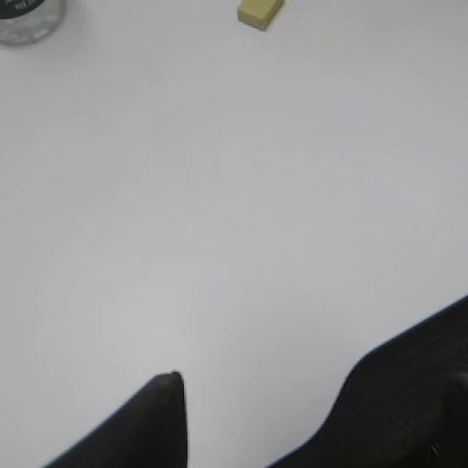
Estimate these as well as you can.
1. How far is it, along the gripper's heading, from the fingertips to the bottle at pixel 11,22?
roughly 30.5 cm
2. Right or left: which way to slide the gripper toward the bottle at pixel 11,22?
left
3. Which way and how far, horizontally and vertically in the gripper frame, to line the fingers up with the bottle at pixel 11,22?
19.1 cm left; 8.1 cm up
